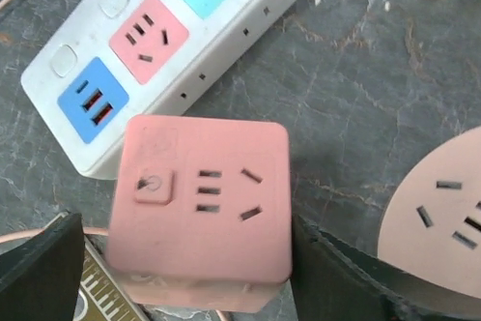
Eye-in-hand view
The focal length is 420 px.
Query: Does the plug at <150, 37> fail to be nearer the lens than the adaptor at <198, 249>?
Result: yes
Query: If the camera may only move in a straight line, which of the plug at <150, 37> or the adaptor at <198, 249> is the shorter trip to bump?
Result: the adaptor
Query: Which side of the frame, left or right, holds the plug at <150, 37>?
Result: left
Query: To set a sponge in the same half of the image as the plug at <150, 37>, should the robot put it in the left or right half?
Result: left
